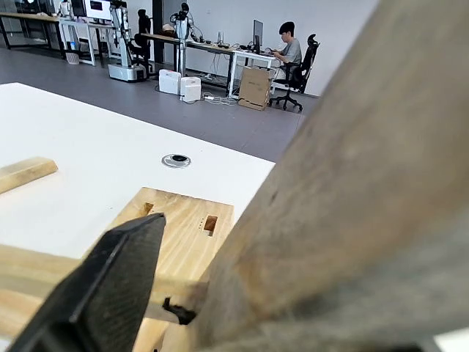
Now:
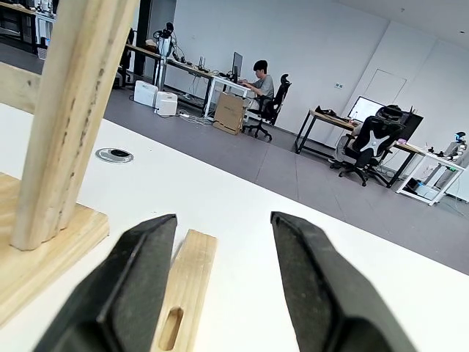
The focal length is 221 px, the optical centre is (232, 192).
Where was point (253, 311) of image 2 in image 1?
hidden
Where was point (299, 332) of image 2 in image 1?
on the gripper
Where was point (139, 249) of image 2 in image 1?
on the gripper
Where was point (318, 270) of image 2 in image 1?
on the gripper
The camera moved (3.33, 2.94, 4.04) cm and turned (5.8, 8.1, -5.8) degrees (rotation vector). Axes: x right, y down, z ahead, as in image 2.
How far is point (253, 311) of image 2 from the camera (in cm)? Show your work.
In image 1: hidden, so can't triangulate
Estimated depth ≈ 19.9 cm
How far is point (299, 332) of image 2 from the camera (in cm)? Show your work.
In image 1: it moves with the camera, so can't triangulate
Estimated depth ≈ 7.4 cm
